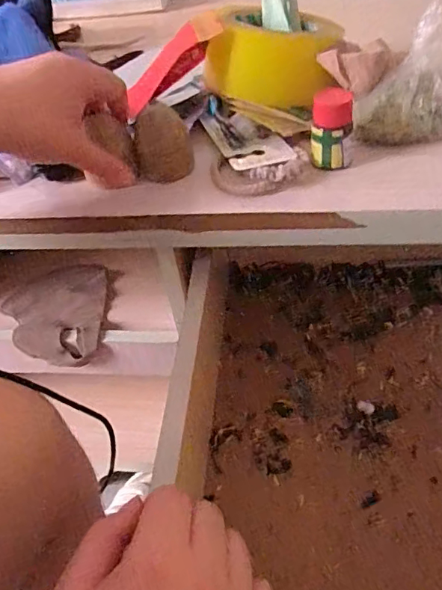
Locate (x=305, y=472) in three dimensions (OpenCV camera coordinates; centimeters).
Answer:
(6.8, 14.3, 39.3)

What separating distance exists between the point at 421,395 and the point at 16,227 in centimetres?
36.7

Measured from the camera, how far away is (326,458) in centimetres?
40.1

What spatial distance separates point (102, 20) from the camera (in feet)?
2.293

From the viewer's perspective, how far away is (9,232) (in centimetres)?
39.4

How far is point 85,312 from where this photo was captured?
55.8 centimetres

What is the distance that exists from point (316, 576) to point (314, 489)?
0.063 meters

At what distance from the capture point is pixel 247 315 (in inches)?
20.13

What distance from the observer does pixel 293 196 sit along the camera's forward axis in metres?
0.365

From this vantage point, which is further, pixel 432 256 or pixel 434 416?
pixel 432 256

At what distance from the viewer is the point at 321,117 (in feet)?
1.202

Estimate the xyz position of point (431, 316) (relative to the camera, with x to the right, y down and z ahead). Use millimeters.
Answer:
(209, 22, 484)

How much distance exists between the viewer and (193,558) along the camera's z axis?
199 mm

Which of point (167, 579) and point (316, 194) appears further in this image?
point (316, 194)

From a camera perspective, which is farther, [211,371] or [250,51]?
[211,371]

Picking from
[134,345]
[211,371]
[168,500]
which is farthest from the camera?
[134,345]

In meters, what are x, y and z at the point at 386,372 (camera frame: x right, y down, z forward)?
(0.154, 0.072, 0.453)

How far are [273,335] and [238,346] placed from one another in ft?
0.121

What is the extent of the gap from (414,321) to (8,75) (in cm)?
40.3

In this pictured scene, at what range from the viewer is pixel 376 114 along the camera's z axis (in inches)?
15.30

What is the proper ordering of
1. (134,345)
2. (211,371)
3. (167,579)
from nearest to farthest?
(167,579) < (211,371) < (134,345)

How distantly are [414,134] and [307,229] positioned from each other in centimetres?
12.7

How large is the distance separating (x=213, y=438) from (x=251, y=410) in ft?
0.138
